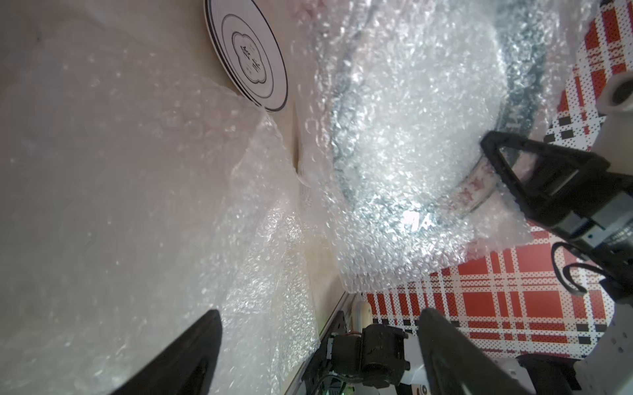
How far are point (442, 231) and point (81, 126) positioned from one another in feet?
1.034

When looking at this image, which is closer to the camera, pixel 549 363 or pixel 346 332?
pixel 549 363

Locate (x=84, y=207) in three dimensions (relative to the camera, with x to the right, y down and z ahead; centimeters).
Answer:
(-17.0, 0.8, 16.0)

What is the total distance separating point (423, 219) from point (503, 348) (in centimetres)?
67.8

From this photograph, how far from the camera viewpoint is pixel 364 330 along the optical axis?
1.396 feet

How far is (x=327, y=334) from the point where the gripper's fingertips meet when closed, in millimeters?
424

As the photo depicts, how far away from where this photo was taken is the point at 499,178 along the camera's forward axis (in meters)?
0.217

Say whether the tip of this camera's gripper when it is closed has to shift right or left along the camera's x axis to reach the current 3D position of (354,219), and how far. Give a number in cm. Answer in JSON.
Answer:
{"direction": "right", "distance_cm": 3.0}

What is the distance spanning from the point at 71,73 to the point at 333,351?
1.643 feet

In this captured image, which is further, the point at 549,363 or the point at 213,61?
the point at 549,363

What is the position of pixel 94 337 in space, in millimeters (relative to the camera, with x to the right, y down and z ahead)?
(-156, 93, 154)

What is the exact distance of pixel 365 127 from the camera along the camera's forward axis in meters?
0.161

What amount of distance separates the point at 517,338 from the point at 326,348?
0.546m

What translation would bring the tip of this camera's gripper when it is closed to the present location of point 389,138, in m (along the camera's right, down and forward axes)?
(0.056, -0.093, 0.079)

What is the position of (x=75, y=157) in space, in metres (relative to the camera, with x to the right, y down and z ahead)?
(-0.177, -0.026, 0.161)

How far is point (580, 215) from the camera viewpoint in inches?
7.24

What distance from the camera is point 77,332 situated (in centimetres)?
14.7

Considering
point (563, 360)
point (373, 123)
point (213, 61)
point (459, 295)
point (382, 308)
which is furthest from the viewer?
point (382, 308)

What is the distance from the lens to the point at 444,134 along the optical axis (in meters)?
0.199

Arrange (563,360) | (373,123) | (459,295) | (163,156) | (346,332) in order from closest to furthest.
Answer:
1. (373,123)
2. (163,156)
3. (563,360)
4. (346,332)
5. (459,295)

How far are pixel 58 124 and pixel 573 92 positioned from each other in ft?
2.913

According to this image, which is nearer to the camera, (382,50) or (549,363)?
(382,50)

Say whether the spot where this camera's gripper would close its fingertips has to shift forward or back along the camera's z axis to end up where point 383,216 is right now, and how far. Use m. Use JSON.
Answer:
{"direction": "forward", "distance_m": 0.101}

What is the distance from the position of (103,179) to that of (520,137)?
360 mm

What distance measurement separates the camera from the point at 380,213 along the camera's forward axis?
194mm

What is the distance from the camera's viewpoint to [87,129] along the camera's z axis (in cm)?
17.0

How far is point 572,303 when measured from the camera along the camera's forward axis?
21.50 inches
